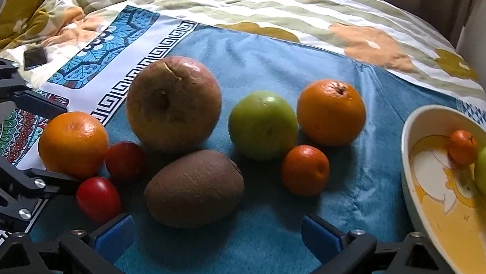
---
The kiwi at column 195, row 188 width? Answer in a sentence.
It measures about 6 cm.
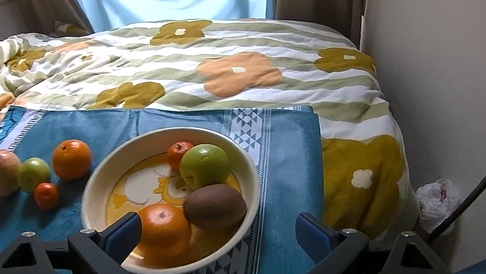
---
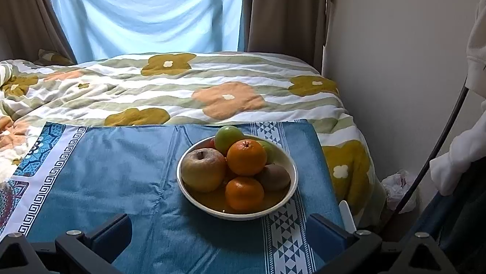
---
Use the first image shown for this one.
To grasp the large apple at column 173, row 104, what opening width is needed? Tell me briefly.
Around 7 cm across.
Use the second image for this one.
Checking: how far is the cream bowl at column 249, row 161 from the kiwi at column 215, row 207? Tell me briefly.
Straight line: 8 cm.
